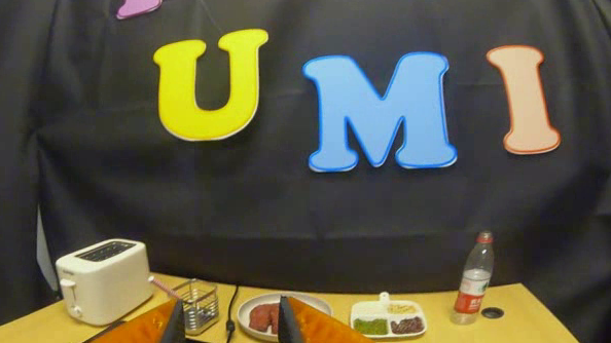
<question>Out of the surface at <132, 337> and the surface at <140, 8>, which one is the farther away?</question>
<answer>The surface at <140, 8>.</answer>
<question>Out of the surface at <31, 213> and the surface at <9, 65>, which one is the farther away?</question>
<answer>The surface at <31, 213>.</answer>
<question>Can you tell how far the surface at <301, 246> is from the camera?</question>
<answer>813 millimetres.</answer>
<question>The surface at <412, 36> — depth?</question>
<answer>755 millimetres.</answer>
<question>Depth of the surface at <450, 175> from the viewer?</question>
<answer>750 millimetres.</answer>
